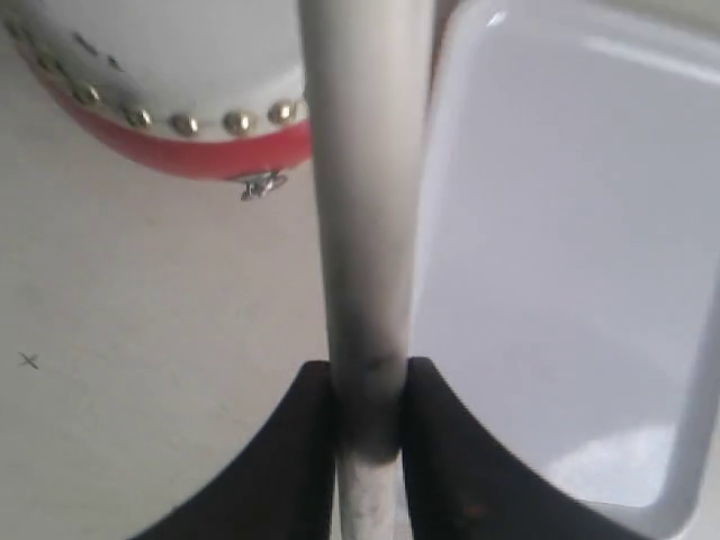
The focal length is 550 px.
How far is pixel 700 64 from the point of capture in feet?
0.936

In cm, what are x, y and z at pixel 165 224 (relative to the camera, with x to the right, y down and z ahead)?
(-9.0, -1.1, 26.1)

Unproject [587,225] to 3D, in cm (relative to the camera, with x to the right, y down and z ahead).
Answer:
(12.0, -1.2, 29.1)

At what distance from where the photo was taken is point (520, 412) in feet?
0.972

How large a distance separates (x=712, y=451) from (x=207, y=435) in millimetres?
272

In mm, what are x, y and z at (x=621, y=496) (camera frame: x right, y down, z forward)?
(145, 137, 309)

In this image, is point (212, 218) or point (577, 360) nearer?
point (212, 218)

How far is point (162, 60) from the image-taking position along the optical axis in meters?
0.151

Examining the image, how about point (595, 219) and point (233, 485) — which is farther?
point (595, 219)

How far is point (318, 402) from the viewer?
0.316 feet

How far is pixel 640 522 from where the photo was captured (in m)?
0.310

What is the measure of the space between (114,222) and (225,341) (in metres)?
0.076

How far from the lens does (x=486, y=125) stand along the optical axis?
0.276 metres

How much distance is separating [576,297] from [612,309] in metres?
0.022

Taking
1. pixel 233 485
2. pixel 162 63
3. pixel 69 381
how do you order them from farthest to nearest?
pixel 69 381
pixel 162 63
pixel 233 485

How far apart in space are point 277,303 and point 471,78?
145 mm

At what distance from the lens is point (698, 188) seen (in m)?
0.297

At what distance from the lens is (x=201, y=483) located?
27.5cm

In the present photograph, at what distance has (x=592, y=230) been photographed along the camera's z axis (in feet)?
0.955

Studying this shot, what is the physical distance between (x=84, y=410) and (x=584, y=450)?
257 mm

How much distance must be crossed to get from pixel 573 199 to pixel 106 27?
0.229 meters

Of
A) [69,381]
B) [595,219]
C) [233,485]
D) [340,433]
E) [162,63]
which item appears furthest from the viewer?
[595,219]
